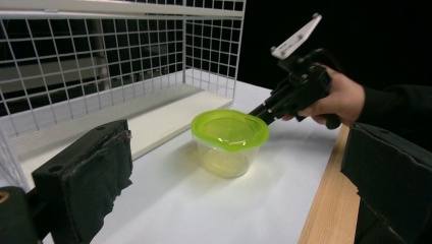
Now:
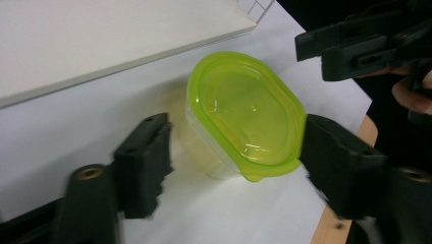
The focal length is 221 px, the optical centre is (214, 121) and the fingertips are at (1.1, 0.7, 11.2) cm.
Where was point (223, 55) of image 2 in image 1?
[205, 111]
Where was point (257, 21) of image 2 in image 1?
[232, 97]
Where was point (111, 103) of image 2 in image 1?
[158, 161]
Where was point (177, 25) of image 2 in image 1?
[183, 115]
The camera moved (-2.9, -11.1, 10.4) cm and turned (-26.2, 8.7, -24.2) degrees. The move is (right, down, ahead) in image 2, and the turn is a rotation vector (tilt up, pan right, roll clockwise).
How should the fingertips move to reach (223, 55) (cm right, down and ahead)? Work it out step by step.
Match in image 1: (205, 111)
Lens distortion: small
Without the rotation = (205, 111) rotated by (26.2, -8.7, 24.2) degrees = (197, -10)
Parallax in y = -10 - 55 = -65 px
Pixels from centre = -10 - 121 = -131 px
Depth = (focal length · move down - pixels from centre · move ahead) / parallax = (221 · (-11.1) - (-131) · 10.4) / (-65) = (-2453.1 - (-1362.4)) / (-65) = -1090.7 / (-65) = 16.8 cm
Right of the camera = (x - centre x) · depth / focal length = (223 - 214) · 16.8 / 221 = 0.7 cm
Down from the camera = (y - centre y) · depth / focal length = (55 - 121) · 16.8 / 221 = -5.0 cm
Offset = (right, down, depth) - fingertips = (0.7, -5.0, 16.8) - (1.1, 0.7, 11.2) = (-0.4, -5.7, 5.6) cm
If I closed now, would that point be between the fingertips? no
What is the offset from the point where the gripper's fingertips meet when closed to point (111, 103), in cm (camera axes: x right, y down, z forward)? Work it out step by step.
Match in image 1: (158, 161)
Lens distortion: small
Without the rotation = (158, 161) rotated by (26.2, -8.7, 24.2) degrees = (127, 22)
Parallax in y = 22 - 103 = -81 px
Pixels from centre = 22 - 121 = -99 px
Depth = (focal length · move down - pixels from centre · move ahead) / parallax = (221 · (-11.1) - (-99) · 10.4) / (-81) = (-2453.1 - (-1029.6)) / (-81) = -1423.5 / (-81) = 17.6 cm
Right of the camera = (x - centre x) · depth / focal length = (111 - 214) · 17.6 / 221 = -8.2 cm
Down from the camera = (y - centre y) · depth / focal length = (103 - 121) · 17.6 / 221 = -1.4 cm
Offset = (right, down, depth) - fingertips = (-8.2, -1.4, 17.6) - (1.1, 0.7, 11.2) = (-9.3, -2.1, 6.4) cm
If I closed now, would that point be between the fingertips? no
